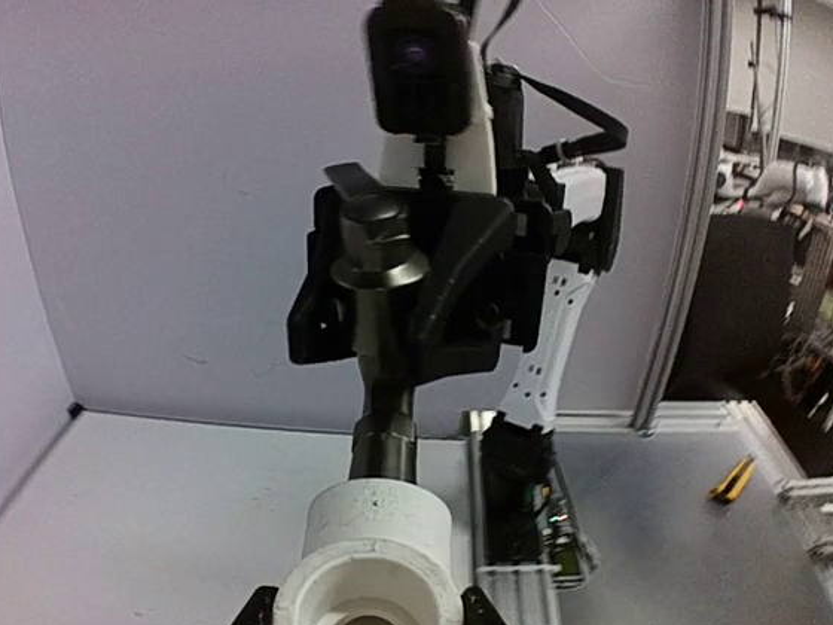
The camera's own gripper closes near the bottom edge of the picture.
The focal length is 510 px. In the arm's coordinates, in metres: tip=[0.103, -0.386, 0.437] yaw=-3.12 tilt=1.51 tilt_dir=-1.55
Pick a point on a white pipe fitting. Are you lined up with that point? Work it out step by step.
White pipe fitting: pixel (368, 610)
Going straight down, the gripper lands at: (376, 605)
Gap right in the picture ~ -0.002 m
Gap up in the picture ~ -0.007 m
Picture right, in the arm's axes = (cos(yaw), sin(yaw)) = (cos(-3.12), sin(-3.12)) = (-1.000, -0.022)
Picture up, in the arm's axes = (-sin(yaw), cos(yaw)) = (0.022, -1.000)
Move = gap right * picture right + gap up * picture up = -0.002 * (-1.000, -0.022) + (-0.007) * (0.022, -1.000) = (0.002, 0.007) m
Target = tip + move = (0.103, -0.386) + (0.002, 0.007) = (0.105, -0.379) m
Distance to move = sqrt(0.002**2 + 0.007**2) = 0.007 m
Lined up (within 0.02 m)? 0.007 < 0.02, so yes
